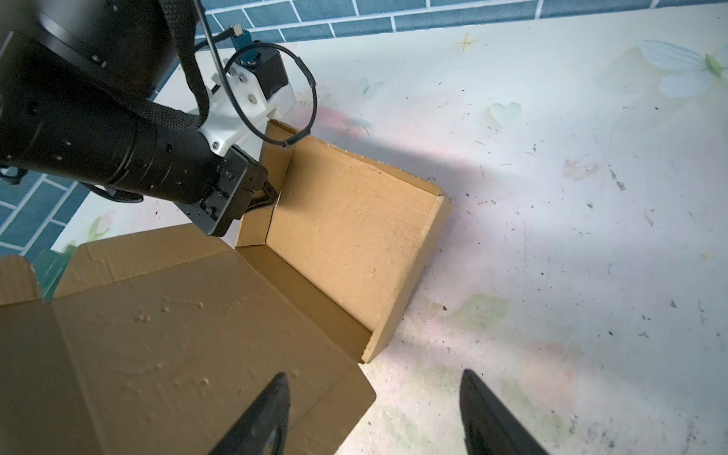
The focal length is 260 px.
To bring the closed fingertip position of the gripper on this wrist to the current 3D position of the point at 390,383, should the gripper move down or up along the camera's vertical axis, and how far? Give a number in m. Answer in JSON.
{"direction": "down", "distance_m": 0.073}

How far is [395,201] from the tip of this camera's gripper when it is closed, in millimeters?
160

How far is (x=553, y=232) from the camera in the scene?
0.242 m

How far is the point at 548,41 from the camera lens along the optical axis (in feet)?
1.071

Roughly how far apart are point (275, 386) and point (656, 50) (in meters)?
0.462

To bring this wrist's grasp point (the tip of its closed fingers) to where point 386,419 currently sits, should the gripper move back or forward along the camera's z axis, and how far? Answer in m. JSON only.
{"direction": "forward", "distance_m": 0.129}

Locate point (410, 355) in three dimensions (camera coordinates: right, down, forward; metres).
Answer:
(0.037, 0.101, 0.237)

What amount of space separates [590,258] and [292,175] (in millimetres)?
302

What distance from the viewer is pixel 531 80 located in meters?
0.312

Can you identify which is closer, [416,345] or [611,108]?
[416,345]

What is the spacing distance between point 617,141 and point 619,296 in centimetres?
14.9

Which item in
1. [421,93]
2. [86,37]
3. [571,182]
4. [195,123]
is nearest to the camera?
[86,37]

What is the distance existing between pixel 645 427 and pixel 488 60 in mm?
385

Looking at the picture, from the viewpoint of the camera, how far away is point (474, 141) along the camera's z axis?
302mm

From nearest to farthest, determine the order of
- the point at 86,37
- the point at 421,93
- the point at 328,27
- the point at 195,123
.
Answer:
1. the point at 86,37
2. the point at 195,123
3. the point at 421,93
4. the point at 328,27

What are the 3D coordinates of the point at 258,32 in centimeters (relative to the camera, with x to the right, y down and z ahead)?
(-24.1, -41.6, 55.1)

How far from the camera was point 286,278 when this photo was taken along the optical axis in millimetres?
273

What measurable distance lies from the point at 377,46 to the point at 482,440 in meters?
0.493

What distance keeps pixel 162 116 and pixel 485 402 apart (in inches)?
8.66

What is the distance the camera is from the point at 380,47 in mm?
417

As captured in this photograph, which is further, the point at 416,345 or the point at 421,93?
the point at 421,93

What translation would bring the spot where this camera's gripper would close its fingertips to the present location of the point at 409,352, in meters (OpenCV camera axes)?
(0.037, 0.049, 0.143)

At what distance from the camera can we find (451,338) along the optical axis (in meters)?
0.232

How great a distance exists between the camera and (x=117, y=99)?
0.464 ft

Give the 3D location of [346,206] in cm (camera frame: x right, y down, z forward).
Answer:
(-2.4, -2.9, 25.8)

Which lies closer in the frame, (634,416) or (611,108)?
(634,416)

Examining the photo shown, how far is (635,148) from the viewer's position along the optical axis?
0.249 m
